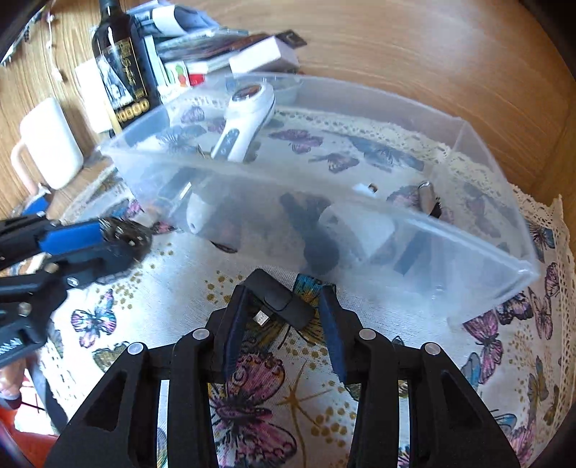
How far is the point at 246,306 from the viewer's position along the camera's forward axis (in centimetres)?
10.3

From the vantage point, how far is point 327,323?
95 mm

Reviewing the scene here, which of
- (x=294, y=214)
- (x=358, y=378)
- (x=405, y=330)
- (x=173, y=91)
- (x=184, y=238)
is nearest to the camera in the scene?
(x=358, y=378)

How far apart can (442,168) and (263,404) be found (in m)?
0.272

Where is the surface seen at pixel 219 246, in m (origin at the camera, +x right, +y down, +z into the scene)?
(-0.042, 0.005, 0.145)

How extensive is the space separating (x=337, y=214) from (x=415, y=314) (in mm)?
90

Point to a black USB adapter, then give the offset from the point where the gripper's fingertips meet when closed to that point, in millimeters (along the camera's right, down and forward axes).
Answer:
(279,299), offset (-3, -5, -16)

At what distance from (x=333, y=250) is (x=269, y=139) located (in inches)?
6.71

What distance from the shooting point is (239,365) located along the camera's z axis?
0.103 m

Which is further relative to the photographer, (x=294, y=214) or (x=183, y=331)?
(x=183, y=331)

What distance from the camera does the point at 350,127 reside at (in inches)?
8.88

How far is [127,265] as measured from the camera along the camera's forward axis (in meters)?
0.101

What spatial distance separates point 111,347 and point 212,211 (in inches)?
4.57

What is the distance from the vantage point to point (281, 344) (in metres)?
0.109

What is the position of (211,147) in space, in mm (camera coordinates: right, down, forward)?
(-76, -97, 215)

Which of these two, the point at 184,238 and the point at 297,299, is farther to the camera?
the point at 184,238

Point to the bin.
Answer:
[504,259]

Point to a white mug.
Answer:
(50, 144)

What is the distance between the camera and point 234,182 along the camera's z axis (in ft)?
0.279

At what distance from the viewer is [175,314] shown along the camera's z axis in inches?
4.64
